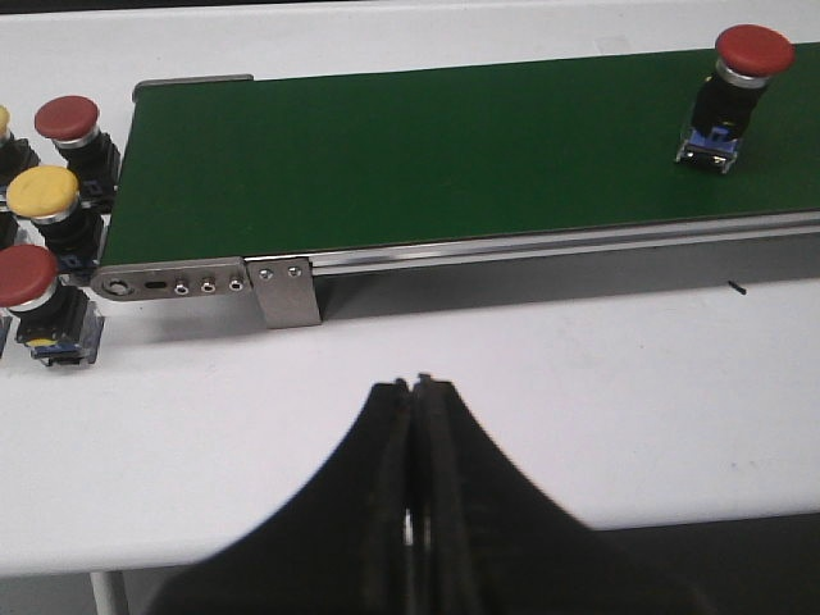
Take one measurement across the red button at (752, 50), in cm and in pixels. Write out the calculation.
Actual size ~ 3.8 cm
Edge pixels: (718, 50), (793, 50)
Size in pixels = 793 - 718 = 75 px
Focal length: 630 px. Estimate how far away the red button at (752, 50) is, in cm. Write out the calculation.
Distance = focal length * actual size / size in pixels = 630 * 3.8 / 75 = 31.9 cm
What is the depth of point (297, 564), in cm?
6.2
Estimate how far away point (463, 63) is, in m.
0.556
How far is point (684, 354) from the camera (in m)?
0.387
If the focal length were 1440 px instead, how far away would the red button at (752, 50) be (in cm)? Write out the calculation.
Distance = focal length * actual size / size in pixels = 1440 * 3.8 / 75 = 73.0 cm
